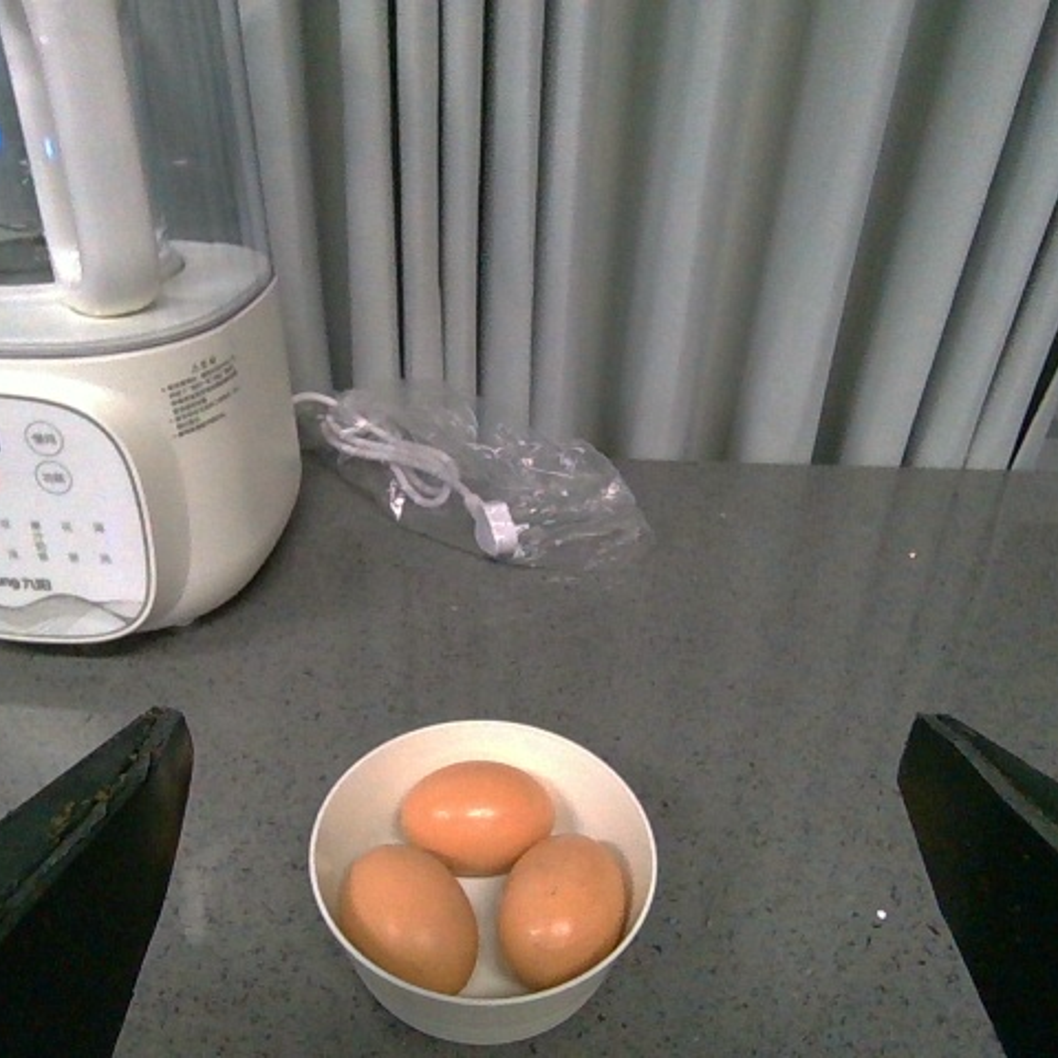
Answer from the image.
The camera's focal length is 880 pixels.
**Question:** How broad is the egg at pixel (x=563, y=893)?
1. 61 mm
2. 42 mm
**Answer:** 2

